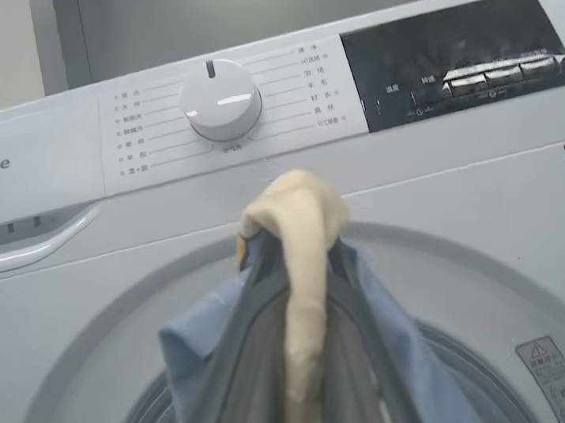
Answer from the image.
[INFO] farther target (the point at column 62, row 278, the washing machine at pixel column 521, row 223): The point at column 62, row 278
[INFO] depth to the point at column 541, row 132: 0.250 m
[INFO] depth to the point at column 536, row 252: 0.243 m
